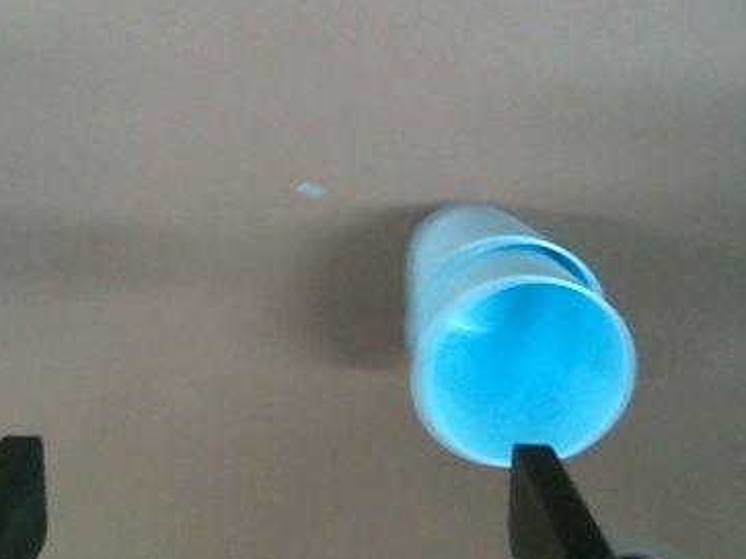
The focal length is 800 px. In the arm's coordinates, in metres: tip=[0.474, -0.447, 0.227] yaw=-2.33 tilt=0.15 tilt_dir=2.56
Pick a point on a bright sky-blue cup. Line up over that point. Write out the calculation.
Bright sky-blue cup: at (566, 370)
Going straight down, the gripper lands at: (295, 205)
Error right in the image ≈ 0.105 m
Error up in the image ≈ -0.044 m
Image right, in the arm's axes = (cos(yaw), sin(yaw)) = (cos(-2.33), sin(-2.33)) = (-0.688, -0.725)
Image up, in the arm's axes = (-sin(yaw), cos(yaw)) = (0.725, -0.688)
Move = error right * image right + error up * image up = 0.105 * (-0.688, -0.725) + (-0.044) * (0.725, -0.688) = (-0.104, -0.046) m
New position = tip + move = (0.474, -0.447) + (-0.104, -0.046) = (0.370, -0.493) m
Length of the move = sqrt((-0.104)^2 + (-0.046)^2) = 0.114 m
Lined up to begin with (within 0.02 m)? 0.114 >= 0.02, so no
